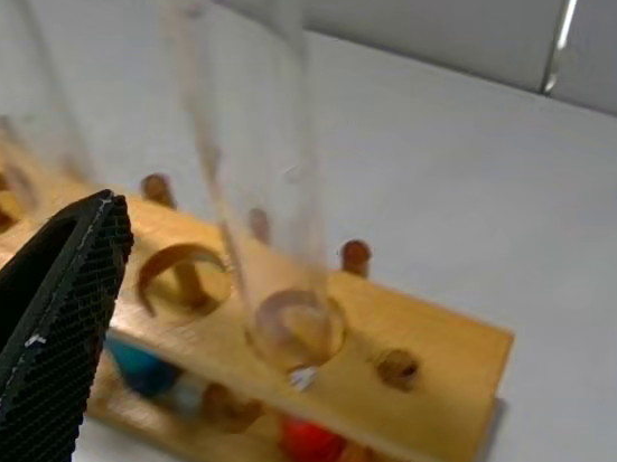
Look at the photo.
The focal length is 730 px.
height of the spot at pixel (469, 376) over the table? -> 0.088 meters
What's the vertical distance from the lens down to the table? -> 0.230 meters
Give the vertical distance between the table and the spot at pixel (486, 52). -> 0.016 meters
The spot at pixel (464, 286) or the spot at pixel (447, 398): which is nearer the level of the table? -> The spot at pixel (464, 286)
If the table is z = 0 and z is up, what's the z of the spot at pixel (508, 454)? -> 0.000 meters
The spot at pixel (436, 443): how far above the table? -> 0.086 meters
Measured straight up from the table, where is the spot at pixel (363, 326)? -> 0.088 meters
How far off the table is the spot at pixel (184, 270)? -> 0.085 meters
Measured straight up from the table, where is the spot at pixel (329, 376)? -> 0.087 meters
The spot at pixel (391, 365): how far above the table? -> 0.087 meters
